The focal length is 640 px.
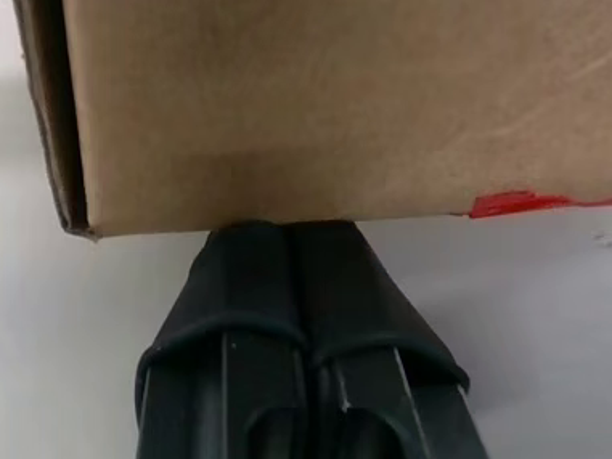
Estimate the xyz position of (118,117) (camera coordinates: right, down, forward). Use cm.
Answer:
(-1.9, -1.1, 6.2)

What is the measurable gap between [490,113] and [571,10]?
1.3 cm

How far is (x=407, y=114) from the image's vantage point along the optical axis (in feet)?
0.22

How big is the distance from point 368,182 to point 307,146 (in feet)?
0.03

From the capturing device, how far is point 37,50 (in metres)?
0.06

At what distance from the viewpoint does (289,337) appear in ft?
0.21

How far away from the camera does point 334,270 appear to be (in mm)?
70

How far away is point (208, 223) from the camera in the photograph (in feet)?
0.25

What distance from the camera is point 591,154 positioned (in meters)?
0.08

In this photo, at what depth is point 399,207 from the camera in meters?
0.08

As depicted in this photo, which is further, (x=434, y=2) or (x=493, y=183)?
(x=493, y=183)

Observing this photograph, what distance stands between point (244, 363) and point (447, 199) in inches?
1.37

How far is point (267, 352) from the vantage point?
0.204 feet

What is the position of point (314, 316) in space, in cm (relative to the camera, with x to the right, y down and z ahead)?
(0.1, 0.9, 6.7)

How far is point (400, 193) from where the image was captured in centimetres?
7.8

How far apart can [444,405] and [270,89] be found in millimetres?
35

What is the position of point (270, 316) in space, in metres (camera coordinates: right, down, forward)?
(-0.004, 0.009, 0.064)

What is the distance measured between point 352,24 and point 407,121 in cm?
1.4
